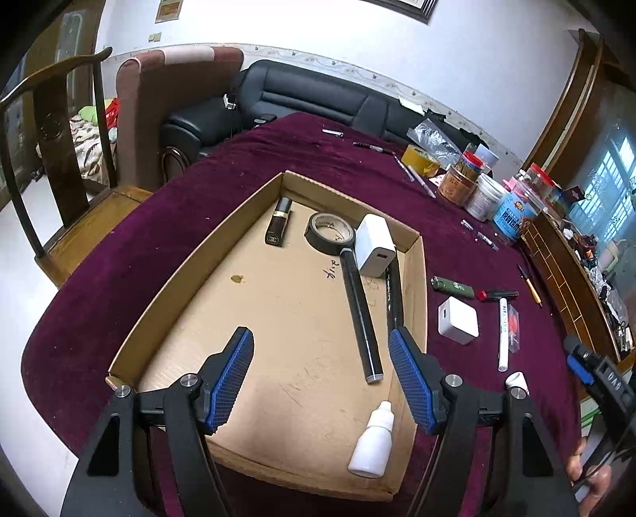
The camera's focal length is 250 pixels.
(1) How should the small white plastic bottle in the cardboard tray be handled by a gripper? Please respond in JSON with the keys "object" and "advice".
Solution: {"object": "small white plastic bottle", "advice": "Grip it gently around the body, avoid squeezing it hard, and keep the cap closed."}
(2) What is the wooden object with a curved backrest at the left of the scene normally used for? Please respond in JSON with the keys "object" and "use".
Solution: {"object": "wooden chair", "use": "sitting"}
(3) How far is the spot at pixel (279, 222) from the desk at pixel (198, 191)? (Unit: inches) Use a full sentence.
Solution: Measured in 3D, the distance from the spot at pixel (279, 222) to the desk at pixel (198, 191) is 4.8 inches.
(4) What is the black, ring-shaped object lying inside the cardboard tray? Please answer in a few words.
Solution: A roll of black tape
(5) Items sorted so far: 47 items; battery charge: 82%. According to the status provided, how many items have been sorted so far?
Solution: A total of 47 items have been sorted so far.
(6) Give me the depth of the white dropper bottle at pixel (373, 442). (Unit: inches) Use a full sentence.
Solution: The distance between the lens and the white dropper bottle at pixel (373, 442) is 5.4 inches.
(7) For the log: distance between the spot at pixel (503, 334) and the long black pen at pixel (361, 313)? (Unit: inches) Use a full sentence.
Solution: The long black pen at pixel (361, 313) lies at a distance from the spot at pixel (503, 334) of about 9.5 inches.
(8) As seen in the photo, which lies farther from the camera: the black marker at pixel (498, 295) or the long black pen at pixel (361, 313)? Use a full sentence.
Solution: When the black marker at pixel (498, 295) and the long black pen at pixel (361, 313) are compared by camera distance, the farther is the black marker.
